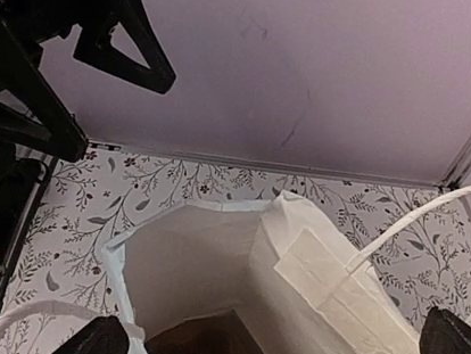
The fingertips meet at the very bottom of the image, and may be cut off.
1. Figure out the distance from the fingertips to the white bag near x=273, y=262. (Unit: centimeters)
16.8 cm
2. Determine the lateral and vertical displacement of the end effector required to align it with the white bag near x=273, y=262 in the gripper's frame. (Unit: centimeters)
0.4 cm right, then 9.9 cm down
